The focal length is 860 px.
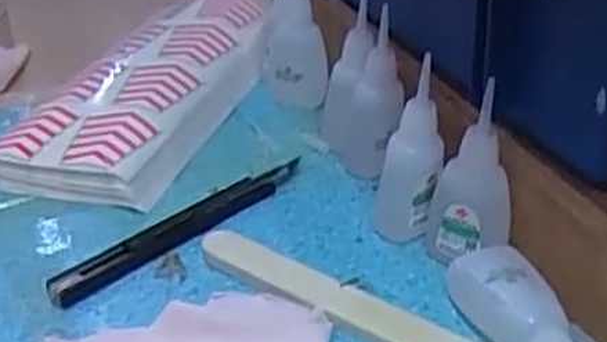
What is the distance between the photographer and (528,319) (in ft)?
1.074

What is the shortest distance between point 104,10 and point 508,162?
31.2 cm

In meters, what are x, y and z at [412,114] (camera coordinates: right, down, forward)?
(0.048, -0.025, 0.375)

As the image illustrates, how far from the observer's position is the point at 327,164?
45.0cm

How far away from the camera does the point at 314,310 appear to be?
13.84 inches

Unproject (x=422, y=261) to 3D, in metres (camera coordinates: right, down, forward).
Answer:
(0.053, 0.040, 0.387)

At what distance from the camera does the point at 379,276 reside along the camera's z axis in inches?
14.84

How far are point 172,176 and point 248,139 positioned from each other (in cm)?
5.7

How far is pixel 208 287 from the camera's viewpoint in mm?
375

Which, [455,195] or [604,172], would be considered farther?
[455,195]

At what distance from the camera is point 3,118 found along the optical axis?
47.9 cm

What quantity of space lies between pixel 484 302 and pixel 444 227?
0.043 m

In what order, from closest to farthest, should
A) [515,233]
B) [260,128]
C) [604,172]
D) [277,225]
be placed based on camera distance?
[604,172]
[515,233]
[277,225]
[260,128]

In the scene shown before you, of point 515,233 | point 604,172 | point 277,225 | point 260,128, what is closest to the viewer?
point 604,172

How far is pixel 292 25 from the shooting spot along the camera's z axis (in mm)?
494

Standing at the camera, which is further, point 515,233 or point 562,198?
point 515,233

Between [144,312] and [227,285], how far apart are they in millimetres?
37

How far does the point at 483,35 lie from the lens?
341mm

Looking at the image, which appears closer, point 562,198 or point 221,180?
point 562,198

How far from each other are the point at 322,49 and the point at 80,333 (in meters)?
0.225

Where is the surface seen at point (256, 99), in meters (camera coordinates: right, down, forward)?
(-0.028, -0.043, 0.509)

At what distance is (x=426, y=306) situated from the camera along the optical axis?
362 millimetres
